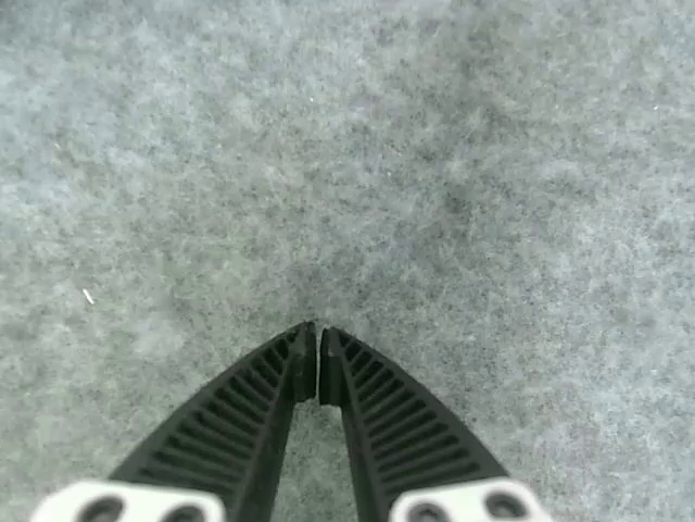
What's the depth to pixel (123, 446)?
Options: 7.4 cm | 21.0 cm | 12.5 cm
Answer: 12.5 cm
Depth estimate for pixel (601, 414), please.
Options: 14.5 cm | 9.6 cm | 21.8 cm
Answer: 14.5 cm
Estimate the distance between the camera and pixel (515, 473).
Options: 8.6 cm | 3.2 cm | 13.9 cm | 5.3 cm
Answer: 13.9 cm
Checking: how far is pixel (440, 87) from my camera right now?
Options: 7.0 cm | 14.3 cm
Answer: 14.3 cm
what depth is pixel (101, 198) at
Options: 5.0 cm | 8.0 cm | 3.1 cm | 12.7 cm
Answer: 12.7 cm
What's the spatial distance between pixel (337, 202) and pixel (601, 414)?
Options: 75.0 cm | 19.5 cm | 38.2 cm | 9.9 cm
Answer: 9.9 cm
